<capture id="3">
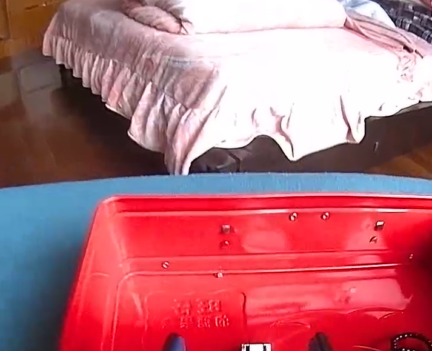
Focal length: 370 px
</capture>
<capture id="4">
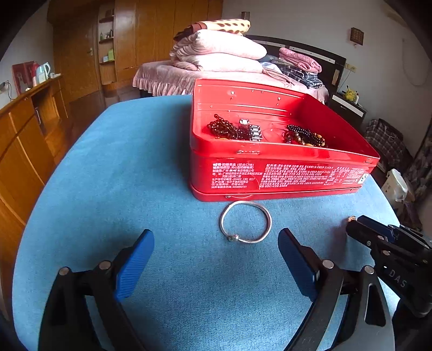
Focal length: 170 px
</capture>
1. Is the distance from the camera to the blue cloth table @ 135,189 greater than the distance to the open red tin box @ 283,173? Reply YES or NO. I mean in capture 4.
YES
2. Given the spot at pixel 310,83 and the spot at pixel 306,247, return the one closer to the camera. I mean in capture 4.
The spot at pixel 306,247
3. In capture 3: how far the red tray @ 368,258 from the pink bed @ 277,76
Roughly 67.8 cm
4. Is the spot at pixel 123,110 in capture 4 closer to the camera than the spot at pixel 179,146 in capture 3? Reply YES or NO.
YES
